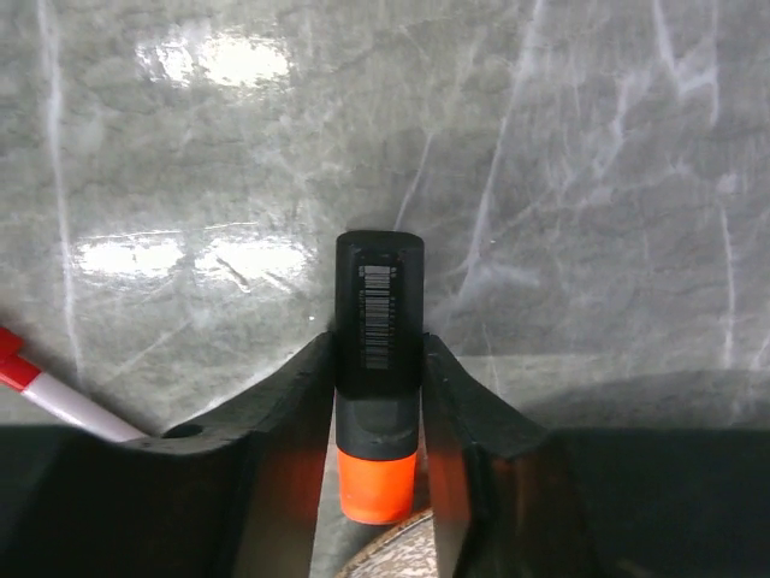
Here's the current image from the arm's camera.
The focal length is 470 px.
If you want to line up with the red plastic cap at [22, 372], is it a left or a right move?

left

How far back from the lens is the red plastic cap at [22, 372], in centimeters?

15.2cm

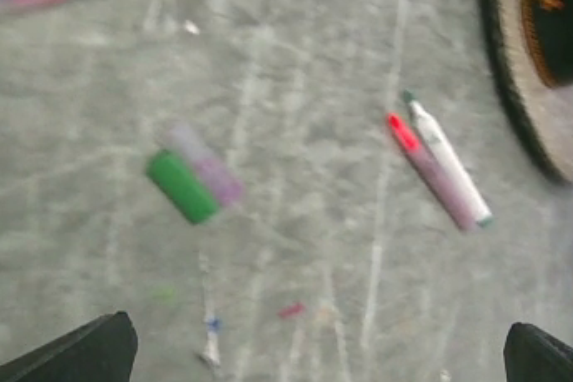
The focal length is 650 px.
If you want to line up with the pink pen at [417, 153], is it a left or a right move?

right

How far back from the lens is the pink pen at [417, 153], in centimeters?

39.0cm

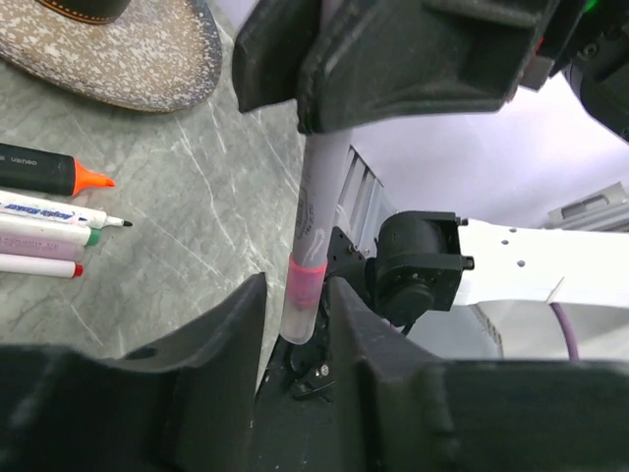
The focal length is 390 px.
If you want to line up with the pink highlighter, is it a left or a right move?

left

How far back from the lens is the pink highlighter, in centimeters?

21.2cm

